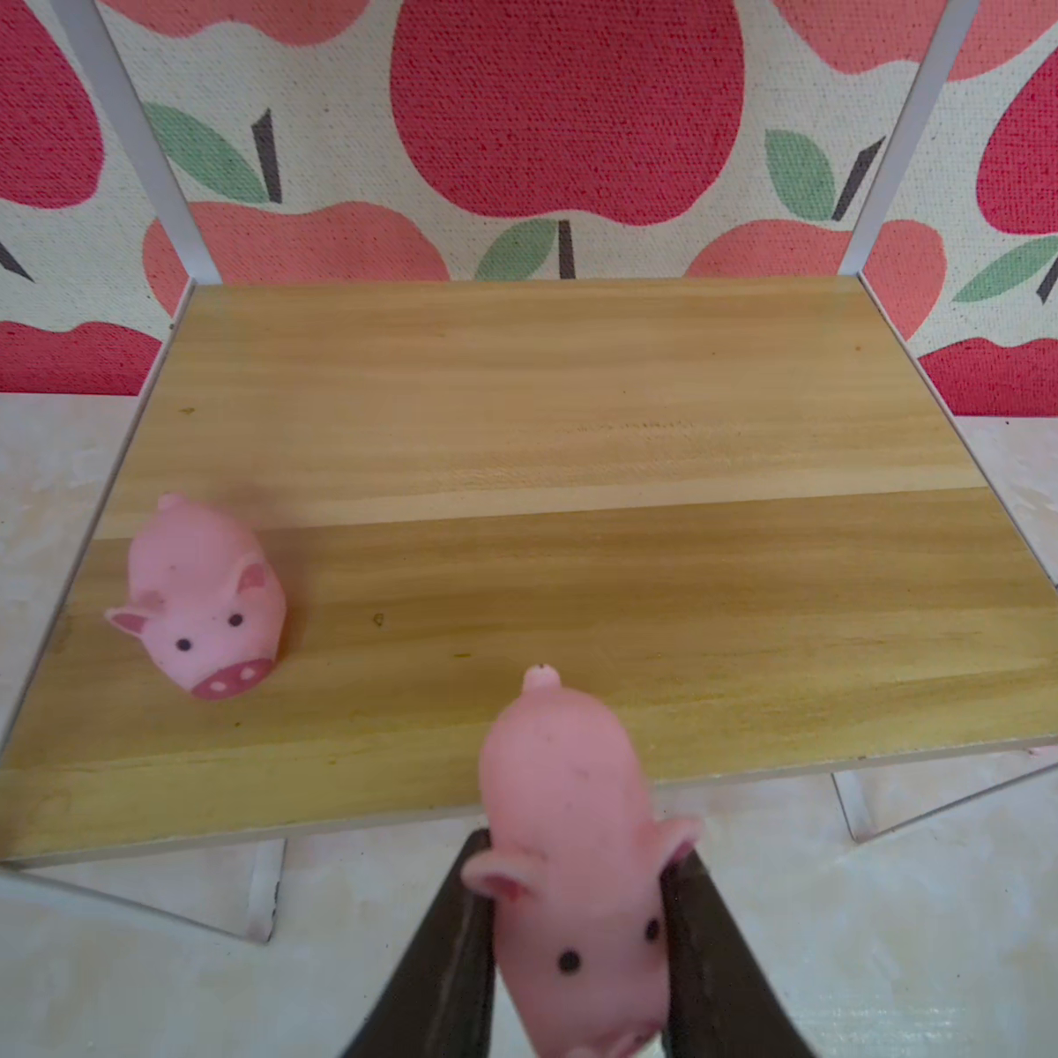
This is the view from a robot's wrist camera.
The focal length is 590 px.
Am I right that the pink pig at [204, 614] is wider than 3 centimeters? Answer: yep
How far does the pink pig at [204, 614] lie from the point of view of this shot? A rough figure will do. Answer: 14 centimeters
